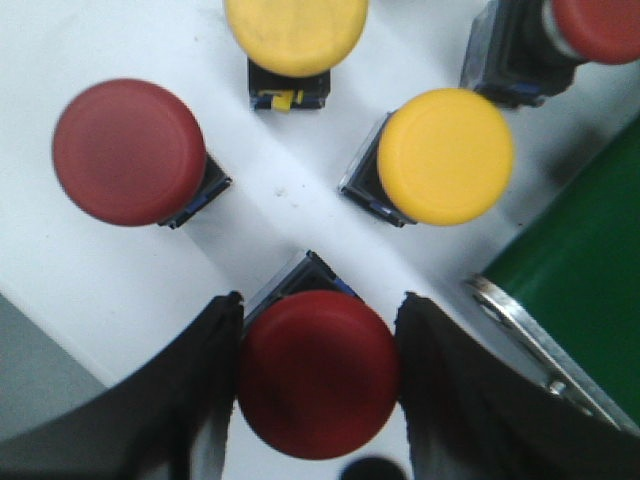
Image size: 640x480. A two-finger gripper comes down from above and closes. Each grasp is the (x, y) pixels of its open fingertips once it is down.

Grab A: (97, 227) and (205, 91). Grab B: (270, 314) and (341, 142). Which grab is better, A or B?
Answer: A

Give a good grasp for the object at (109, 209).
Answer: [[126, 253], [183, 67]]

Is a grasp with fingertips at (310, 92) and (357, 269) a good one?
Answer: No

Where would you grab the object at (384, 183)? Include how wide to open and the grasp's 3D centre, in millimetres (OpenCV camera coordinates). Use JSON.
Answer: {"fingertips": [[399, 75], [433, 252]], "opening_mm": 61, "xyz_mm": [32, -18, 166]}

